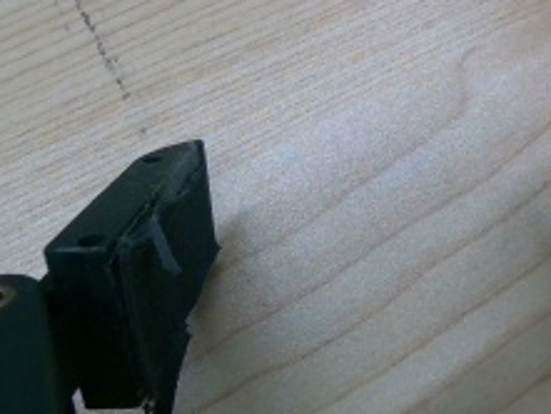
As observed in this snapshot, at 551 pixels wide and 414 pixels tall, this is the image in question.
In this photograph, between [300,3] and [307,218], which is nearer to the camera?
[307,218]

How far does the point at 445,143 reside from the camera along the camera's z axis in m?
0.111

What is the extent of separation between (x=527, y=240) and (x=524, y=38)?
0.051 metres

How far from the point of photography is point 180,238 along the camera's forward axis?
83mm

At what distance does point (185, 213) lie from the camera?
0.085 m

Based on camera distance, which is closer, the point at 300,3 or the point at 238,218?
the point at 238,218

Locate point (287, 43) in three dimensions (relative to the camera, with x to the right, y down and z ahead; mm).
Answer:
(3, -38, 127)

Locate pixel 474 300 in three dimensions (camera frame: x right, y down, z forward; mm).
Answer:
(37, 18, 97)

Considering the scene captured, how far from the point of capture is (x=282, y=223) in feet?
0.357

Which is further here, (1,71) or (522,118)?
(1,71)

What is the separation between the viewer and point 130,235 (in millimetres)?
71

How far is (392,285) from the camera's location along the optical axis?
0.330ft

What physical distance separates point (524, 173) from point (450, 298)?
3.2cm

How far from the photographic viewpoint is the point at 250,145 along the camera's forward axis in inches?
4.60

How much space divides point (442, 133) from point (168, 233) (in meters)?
0.063

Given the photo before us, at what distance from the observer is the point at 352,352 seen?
0.318ft

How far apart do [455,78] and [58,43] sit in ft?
0.304

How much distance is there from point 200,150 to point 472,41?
0.231 feet

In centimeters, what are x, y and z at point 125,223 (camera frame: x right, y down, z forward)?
(-1.8, 0.2, 7.2)

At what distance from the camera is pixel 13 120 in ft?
0.417
